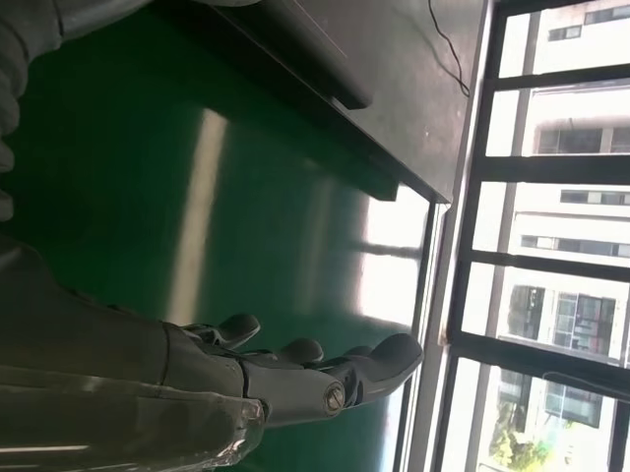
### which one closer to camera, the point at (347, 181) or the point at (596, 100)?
The point at (347, 181)

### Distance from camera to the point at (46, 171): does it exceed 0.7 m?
No

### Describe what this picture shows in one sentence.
A dark robotic hand reaches over a shiny green surface that reflects light, next to a row of dark-framed windows with a pale building outside.

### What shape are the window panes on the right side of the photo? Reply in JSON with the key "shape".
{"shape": "rectangular"}

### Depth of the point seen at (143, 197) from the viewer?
Approx. 0.351 m

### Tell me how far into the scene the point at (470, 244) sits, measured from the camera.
Approx. 2.535 m

